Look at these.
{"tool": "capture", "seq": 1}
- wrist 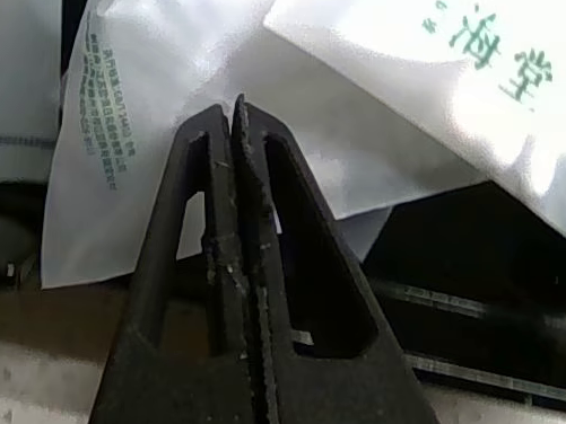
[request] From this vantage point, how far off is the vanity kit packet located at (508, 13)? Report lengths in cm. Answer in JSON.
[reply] {"result_cm": 13}
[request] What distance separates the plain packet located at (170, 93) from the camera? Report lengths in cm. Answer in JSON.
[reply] {"result_cm": 13}
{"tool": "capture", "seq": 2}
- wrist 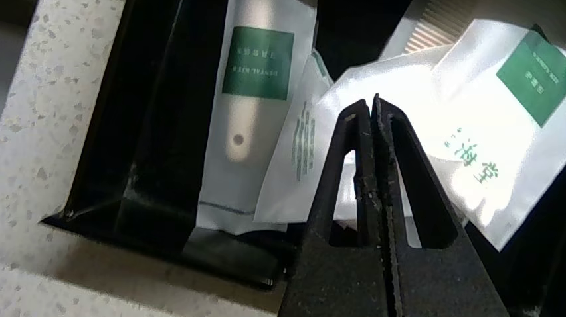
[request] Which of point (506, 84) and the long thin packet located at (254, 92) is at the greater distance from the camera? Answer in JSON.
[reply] {"result": "long thin packet located at (254, 92)"}
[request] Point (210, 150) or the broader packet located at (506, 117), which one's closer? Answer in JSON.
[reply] {"result": "broader packet located at (506, 117)"}
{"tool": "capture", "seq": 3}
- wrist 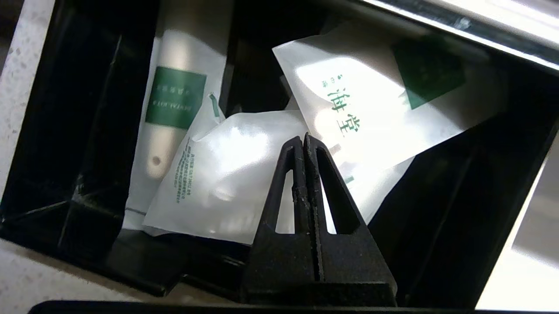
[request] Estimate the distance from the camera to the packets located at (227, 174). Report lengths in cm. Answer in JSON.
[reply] {"result_cm": 13}
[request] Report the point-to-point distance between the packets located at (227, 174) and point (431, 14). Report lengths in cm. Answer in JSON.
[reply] {"result_cm": 10}
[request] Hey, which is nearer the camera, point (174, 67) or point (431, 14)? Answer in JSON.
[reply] {"result": "point (431, 14)"}
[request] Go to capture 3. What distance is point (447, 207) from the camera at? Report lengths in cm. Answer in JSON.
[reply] {"result_cm": 15}
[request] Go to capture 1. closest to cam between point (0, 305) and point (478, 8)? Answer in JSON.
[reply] {"result": "point (478, 8)"}
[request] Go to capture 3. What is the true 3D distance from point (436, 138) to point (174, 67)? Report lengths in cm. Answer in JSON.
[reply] {"result_cm": 13}
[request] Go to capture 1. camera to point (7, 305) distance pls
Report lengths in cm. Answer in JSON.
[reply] {"result_cm": 16}
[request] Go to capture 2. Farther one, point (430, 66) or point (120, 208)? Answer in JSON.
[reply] {"result": "point (120, 208)"}
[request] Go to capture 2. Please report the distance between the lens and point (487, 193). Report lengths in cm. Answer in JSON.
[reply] {"result_cm": 16}
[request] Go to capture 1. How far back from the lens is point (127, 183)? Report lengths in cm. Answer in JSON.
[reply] {"result_cm": 13}
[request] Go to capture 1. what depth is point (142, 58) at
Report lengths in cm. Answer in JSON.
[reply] {"result_cm": 13}
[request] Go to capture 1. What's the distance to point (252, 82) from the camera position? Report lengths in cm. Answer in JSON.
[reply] {"result_cm": 13}
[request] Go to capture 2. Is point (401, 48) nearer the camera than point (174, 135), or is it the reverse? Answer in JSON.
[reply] {"result": "point (401, 48)"}
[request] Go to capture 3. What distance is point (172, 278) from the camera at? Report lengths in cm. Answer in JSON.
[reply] {"result_cm": 13}
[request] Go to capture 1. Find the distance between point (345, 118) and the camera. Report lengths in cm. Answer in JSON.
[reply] {"result_cm": 14}
